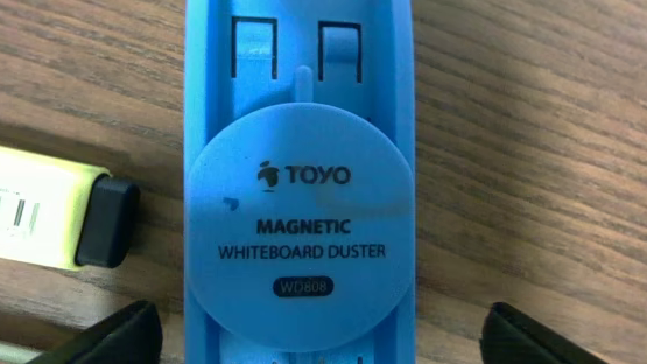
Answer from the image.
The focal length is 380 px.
1. which of the surface at x=557, y=239 and the surface at x=371, y=326 does the camera see from farther away
The surface at x=557, y=239
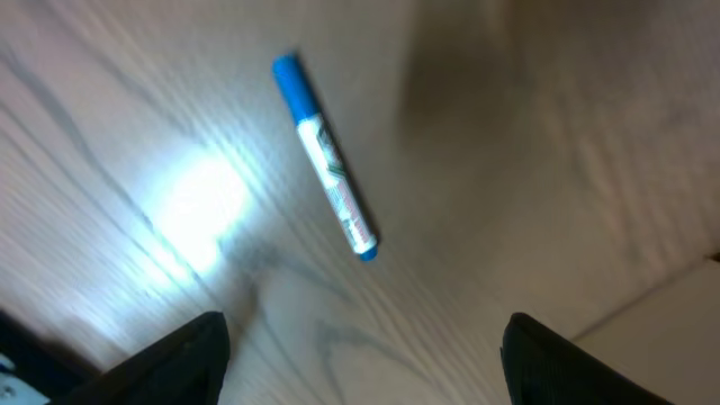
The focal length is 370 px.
2. which of the surface at x=156, y=223 and the surface at x=106, y=61 does the camera see from farther away
The surface at x=156, y=223
